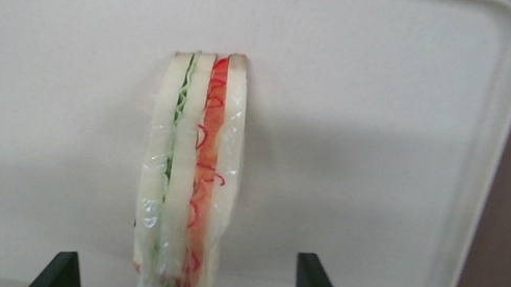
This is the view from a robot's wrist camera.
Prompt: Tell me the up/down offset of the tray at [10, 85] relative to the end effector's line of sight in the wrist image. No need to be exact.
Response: 7 cm up

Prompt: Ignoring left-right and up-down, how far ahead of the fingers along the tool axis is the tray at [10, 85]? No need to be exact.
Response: ~11 cm

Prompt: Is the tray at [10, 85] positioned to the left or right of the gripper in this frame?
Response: left

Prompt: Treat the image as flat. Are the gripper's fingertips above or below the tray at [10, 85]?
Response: below

